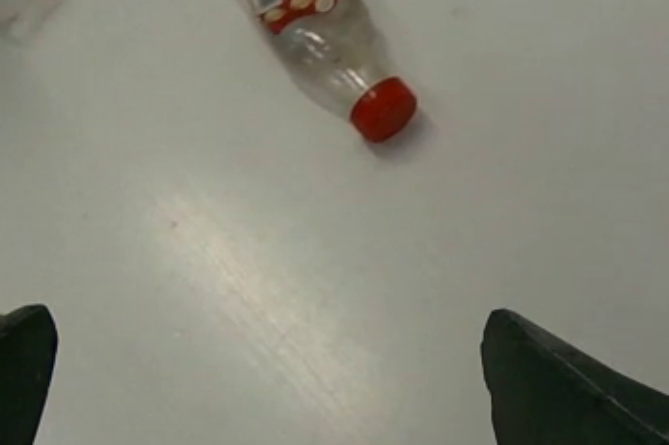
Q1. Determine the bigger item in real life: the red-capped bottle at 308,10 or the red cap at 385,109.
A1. The red-capped bottle.

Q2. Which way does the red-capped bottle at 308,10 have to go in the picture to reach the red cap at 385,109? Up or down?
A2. Down.

